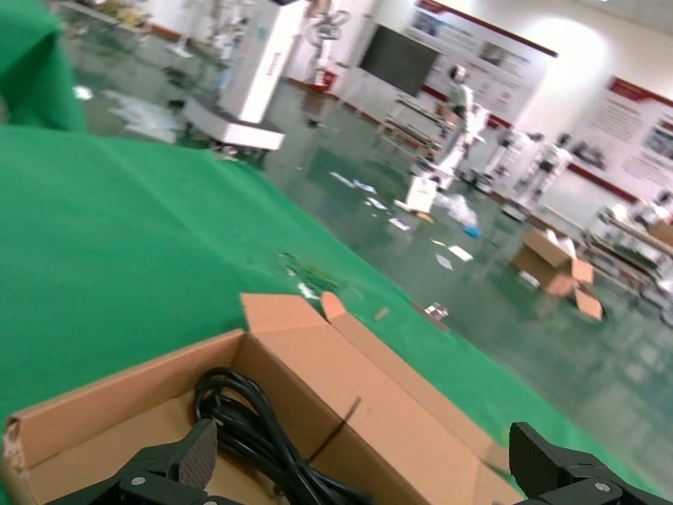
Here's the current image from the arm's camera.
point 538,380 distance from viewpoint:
243 cm
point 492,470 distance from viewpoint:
43 cm
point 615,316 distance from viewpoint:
424 cm
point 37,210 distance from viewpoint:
44 cm
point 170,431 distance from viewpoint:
31 cm
